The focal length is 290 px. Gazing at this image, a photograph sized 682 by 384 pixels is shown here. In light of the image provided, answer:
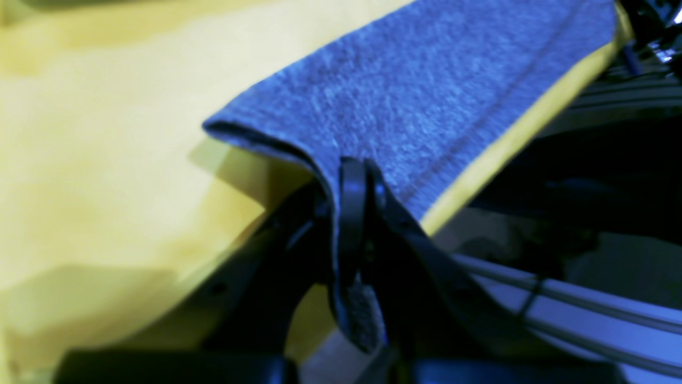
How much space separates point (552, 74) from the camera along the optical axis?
197 mm

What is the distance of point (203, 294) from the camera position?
62mm

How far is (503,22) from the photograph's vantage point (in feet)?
0.575

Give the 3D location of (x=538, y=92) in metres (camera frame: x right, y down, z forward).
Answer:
(0.127, -0.068, 0.190)

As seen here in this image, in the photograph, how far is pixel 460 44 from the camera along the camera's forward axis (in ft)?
0.523

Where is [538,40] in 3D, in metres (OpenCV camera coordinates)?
(0.128, -0.102, 0.190)

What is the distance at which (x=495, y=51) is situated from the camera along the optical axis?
17.2cm

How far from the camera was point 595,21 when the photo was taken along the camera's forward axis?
0.217 m

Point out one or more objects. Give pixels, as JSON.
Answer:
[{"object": "aluminium rail", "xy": [586, 309]}]

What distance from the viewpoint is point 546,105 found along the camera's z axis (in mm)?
196

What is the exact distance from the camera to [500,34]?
0.575ft
